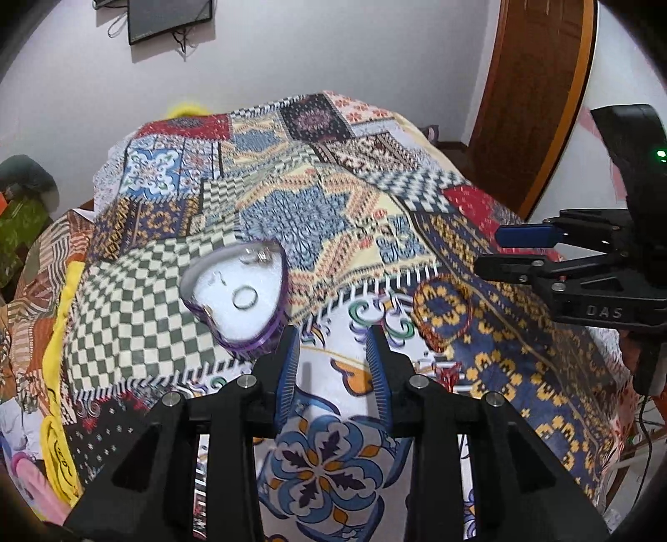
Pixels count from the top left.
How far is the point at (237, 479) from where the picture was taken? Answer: Depth: 1.6 inches.
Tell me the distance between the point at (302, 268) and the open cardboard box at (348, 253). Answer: I can't answer that: there isn't an open cardboard box in the photo.
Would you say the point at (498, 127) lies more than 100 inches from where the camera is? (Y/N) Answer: N
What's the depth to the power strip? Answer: There isn't a power strip in this view.
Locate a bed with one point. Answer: (316, 216)
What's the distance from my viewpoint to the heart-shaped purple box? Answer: 8.0 inches, roughly.
